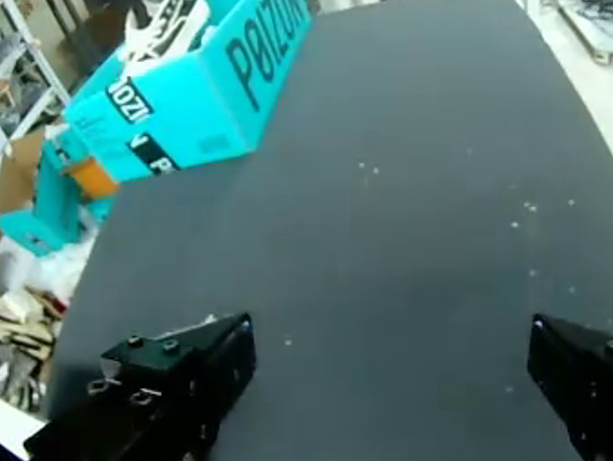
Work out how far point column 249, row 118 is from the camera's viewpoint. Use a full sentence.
Point column 249, row 118 sits 18.7 in from the camera.
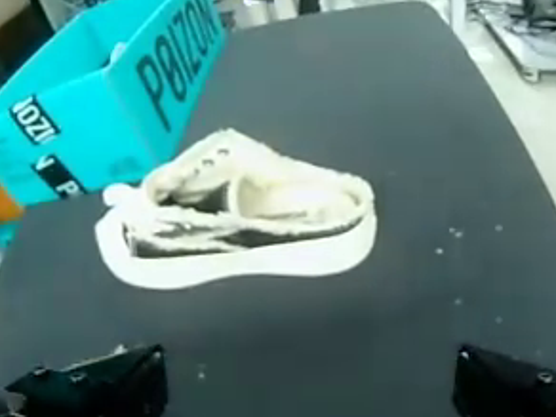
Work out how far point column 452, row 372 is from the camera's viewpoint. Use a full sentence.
Point column 452, row 372 sits 9.6 in from the camera.
